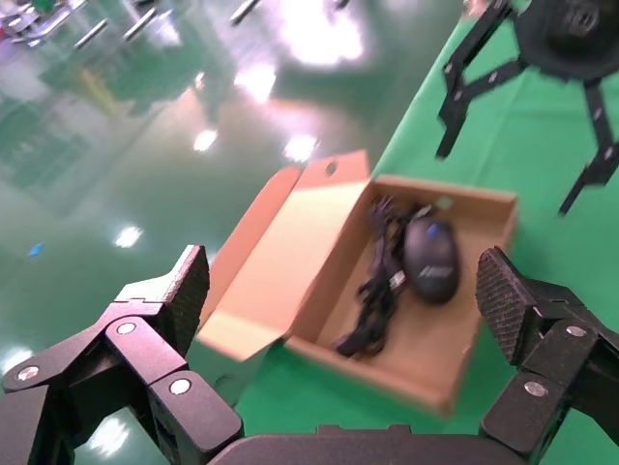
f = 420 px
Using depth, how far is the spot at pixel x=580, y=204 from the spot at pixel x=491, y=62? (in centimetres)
Approx. 32.0 centimetres
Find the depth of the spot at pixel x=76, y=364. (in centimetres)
Approx. 10.0 centimetres
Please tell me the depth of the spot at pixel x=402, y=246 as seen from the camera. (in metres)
Approx. 0.496 metres
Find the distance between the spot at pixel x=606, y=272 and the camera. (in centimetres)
Approx. 41.5 centimetres
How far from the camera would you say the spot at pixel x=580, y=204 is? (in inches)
Approx. 18.4 inches
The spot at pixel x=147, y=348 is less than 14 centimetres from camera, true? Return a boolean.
True
